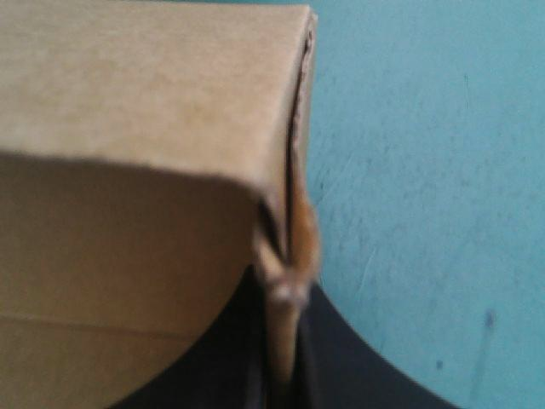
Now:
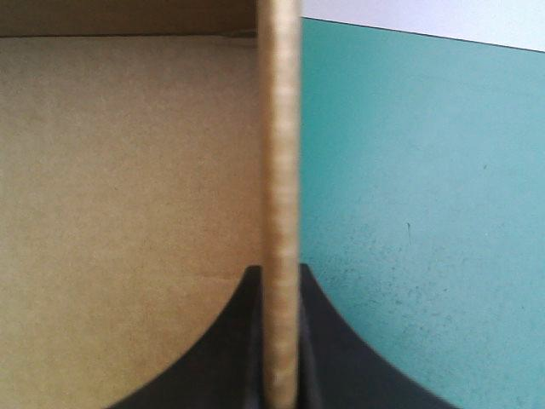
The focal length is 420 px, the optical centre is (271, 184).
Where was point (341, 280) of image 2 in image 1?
[383, 162]
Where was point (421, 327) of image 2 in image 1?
[503, 213]
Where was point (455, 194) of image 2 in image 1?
[526, 33]
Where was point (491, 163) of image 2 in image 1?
out of view
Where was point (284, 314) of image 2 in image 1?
moved
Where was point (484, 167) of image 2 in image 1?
out of view
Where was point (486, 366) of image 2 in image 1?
out of view
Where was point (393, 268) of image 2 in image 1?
[455, 139]
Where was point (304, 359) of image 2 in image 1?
on the gripper
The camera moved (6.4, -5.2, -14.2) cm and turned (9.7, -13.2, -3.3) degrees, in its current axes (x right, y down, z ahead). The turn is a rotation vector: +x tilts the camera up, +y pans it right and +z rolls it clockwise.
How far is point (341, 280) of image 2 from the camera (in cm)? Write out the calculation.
Match in image 1: (383, 162)
Lens distortion: small
Corrected for the turn = (383, 162) rotated by (-9.7, 13.2, 3.3) degrees = (496, 245)
Parallax in x = 496 - 341 = 155 px
Pixels from centre = 496 - 271 = 225 px
Depth = (focal length * move right - pixels from centre * move ahead) / parallax = (420 * 6.4 - 225 * (-14.2)) / 155 = (2688 - (-3195)) / 155 = 5883 / 155 = 38.0 cm
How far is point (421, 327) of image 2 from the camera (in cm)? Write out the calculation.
Match in image 1: (503, 213)
Lens distortion: small
Corrected for the turn = (503, 213) rotated by (-9.7, 13.2, 3.3) degrees = (657, 318)
Parallax in x = 657 - 421 = 236 px
Pixels from centre = 657 - 271 = 386 px
Depth = (focal length * move right - pixels from centre * move ahead) / parallax = (420 * 6.4 - 386 * (-14.2)) / 236 = (2688 - (-5481.2)) / 236 = 8169.2 / 236 = 34.6 cm
